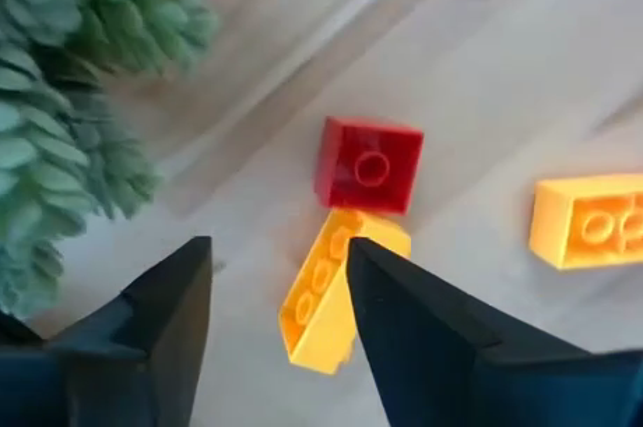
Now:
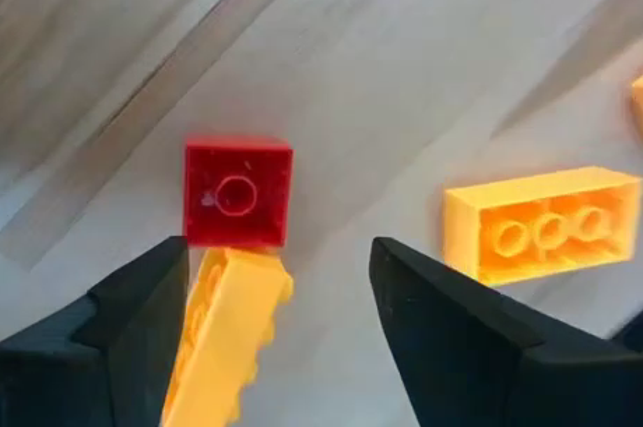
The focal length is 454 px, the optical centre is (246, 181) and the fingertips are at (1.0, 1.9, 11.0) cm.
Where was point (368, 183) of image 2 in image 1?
[475, 168]
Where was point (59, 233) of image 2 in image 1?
[212, 192]
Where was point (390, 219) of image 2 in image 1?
[490, 201]
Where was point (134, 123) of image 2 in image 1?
[283, 106]
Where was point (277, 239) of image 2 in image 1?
[401, 207]
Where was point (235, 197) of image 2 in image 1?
[369, 170]
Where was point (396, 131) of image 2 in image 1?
[504, 125]
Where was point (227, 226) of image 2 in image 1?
[360, 194]
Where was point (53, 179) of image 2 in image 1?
[212, 146]
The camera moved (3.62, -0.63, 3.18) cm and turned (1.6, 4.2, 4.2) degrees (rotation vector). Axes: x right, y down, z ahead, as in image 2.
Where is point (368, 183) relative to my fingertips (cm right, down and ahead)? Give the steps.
Match in image 1: (475, 168)
Lens distortion: small
Without the rotation = (475, 168) rotated by (-1.6, -4.2, -4.2) degrees = (433, 166)
Parallax in x = 433 − 368 = 65 px
Pixels from centre = 433 − 246 = 187 px
Depth = (focal length × move right − pixels from centre × move ahead) / parallax = (454 × 3.62 − 187 × 3.18) / 65 = (1643.48 − 594.66) / 65 = 1048.82 / 65 = 16.1 cm
Right of the camera = (x − centre x) × depth / focal length = (368 − 246) × 16.1 / 454 = 4.3 cm
Down from the camera = (y − centre y) × depth / focal length = (183 − 181) × 16.1 / 454 = 0.1 cm
Offset = (right, down, depth) − fingertips = (4.3, 0.1, 16.1) − (1.0, 1.9, 11.0) = (3.3, -1.8, 5.1) cm
Between the fingers? no
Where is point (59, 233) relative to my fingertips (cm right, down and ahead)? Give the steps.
Match in image 1: (212, 192)
Lens distortion: small
Without the rotation = (212, 192) rotated by (-1.6, -4.2, -4.2) degrees = (180, 209)
Parallax in x = 180 − 59 = 121 px
Pixels from centre = 180 − 246 = -66 px
Depth = (focal length × move right − pixels from centre × move ahead) / parallax = (454 × 3.62 − (-66) × 3.18) / 121 = (1643.48 − (-209.88)) / 121 = 1853.36 / 121 = 15.3 cm
Right of the camera = (x − centre x) × depth / focal length = (59 − 246) × 15.3 / 454 = -6.3 cm
Down from the camera = (y − centre y) × depth / focal length = (233 − 181) × 15.3 / 454 = 1.8 cm
Offset = (right, down, depth) − fingertips = (-6.3, 1.8, 15.3) − (1.0, 1.9, 11.0) = (-7.3, -0.1, 4.3) cm
Between the fingers? no
